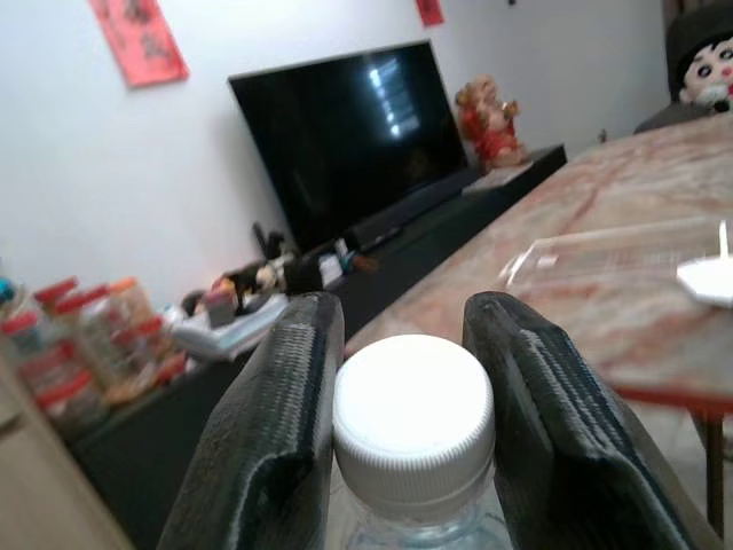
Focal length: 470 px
Of the two, pixel <670, 339> and the plastic bottle seen at <412, 426>, which one is farther back?

Pixel <670, 339>.

How far into the scene is pixel <127, 47>, counting from the camera?

Roughly 129.9 cm.

Pixel <293, 359> is it farther from camera than pixel <687, 136>? (yes/no)

No.

I want the one farther from the camera, pixel <522, 359> or pixel <180, 340>.

Pixel <180, 340>.

Give me the depth of pixel <441, 425>.

Roughly 7.0 cm.

What's the spatial distance between the plastic bottle seen at <412, 426> and pixel <180, 340>?

Roughly 119.5 cm.

Pixel <670, 339> from pixel <687, 136>, distance?

Roughly 63.5 cm.

